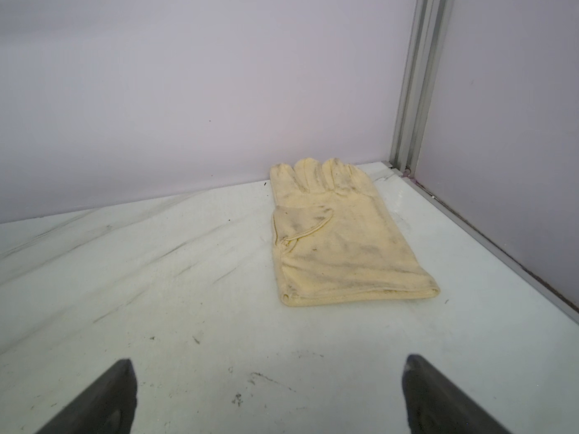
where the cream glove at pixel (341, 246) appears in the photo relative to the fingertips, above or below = above
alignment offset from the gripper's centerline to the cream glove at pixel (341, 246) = right: 7.6 cm, down: 6.6 cm
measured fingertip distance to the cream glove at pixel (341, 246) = 20.3 cm
